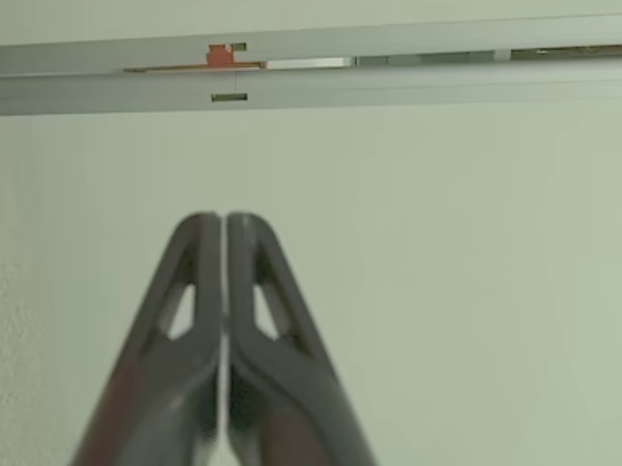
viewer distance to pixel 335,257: 855 millimetres.
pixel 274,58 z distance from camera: 724 millimetres.
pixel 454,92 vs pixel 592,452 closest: Pixel 454,92.
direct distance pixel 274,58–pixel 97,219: 255 millimetres.
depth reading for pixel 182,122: 752 millimetres.
